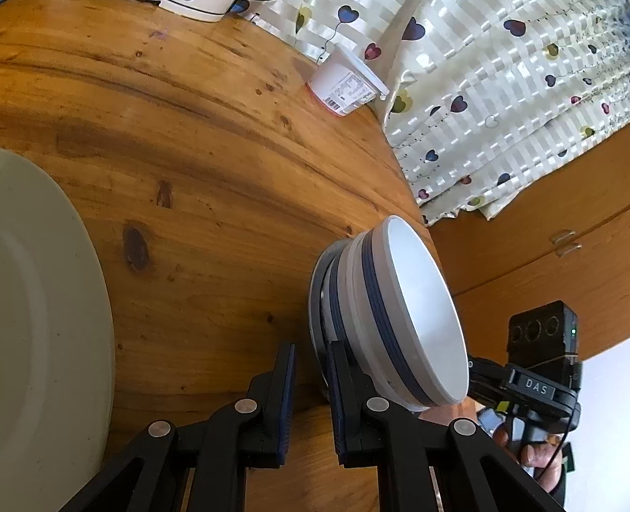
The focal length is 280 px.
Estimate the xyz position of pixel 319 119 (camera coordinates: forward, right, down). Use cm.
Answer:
(35.7, 0.7, -18.8)

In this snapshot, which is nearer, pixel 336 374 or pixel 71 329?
pixel 71 329

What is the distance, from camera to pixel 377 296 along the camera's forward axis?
0.379ft

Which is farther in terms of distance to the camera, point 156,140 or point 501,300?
point 501,300

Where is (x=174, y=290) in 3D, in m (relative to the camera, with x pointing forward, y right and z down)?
(0.127, -0.070, 0.016)

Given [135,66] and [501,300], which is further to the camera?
[501,300]

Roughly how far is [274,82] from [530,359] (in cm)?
43.4

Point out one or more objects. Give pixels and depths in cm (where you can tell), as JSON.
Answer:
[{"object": "bowls", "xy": [422, 310], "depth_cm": 17.0}, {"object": "round wooden table", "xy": [201, 163], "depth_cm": 17.5}, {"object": "yoghurt tub", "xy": [343, 90], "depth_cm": 37.2}, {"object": "big pale plate", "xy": [12, 338]}, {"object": "small grey plate", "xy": [317, 292], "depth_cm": 13.9}]

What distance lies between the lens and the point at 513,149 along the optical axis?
0.751 metres

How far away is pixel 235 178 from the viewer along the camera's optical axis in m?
0.193

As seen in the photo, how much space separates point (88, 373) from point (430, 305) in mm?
187

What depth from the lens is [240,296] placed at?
0.509 ft

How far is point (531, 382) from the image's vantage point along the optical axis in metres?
0.147

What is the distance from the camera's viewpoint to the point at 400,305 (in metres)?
0.109

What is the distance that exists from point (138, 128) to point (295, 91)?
0.268 metres

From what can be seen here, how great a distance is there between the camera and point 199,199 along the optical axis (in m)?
0.162

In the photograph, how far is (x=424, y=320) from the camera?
16.8cm
